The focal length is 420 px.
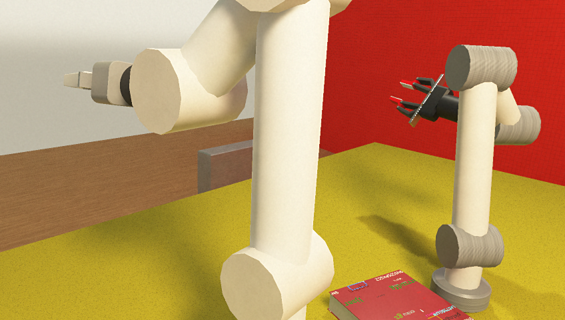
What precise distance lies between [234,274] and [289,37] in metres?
0.27

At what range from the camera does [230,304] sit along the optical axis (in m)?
0.49

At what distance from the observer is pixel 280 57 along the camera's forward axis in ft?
1.31

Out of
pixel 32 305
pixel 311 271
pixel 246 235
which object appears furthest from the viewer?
pixel 246 235

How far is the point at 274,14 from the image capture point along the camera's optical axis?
39.2 centimetres

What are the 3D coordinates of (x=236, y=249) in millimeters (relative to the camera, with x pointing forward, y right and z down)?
(894, -99, 189)

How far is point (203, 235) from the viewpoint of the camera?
0.94 m

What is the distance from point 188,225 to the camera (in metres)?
0.99

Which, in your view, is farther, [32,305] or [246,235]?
[246,235]

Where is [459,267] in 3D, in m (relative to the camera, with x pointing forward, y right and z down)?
(0.716, 0.302, 0.183)

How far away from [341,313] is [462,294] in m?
0.21

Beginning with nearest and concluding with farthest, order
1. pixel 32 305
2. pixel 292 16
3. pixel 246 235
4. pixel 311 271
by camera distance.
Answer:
pixel 292 16
pixel 311 271
pixel 32 305
pixel 246 235

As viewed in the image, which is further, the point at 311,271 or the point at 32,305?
the point at 32,305

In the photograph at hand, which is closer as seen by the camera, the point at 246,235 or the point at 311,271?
the point at 311,271

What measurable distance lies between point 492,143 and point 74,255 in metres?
0.81

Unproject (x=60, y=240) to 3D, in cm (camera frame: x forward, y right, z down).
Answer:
(89.0, -47.1, 17.0)

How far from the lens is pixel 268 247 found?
18.08 inches

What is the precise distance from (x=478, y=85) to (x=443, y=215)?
1.724ft

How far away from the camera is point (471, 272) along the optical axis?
2.363 ft

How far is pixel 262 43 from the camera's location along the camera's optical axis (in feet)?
1.34

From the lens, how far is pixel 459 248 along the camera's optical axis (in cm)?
69.4

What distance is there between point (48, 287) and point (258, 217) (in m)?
0.50

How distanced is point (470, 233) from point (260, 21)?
520mm
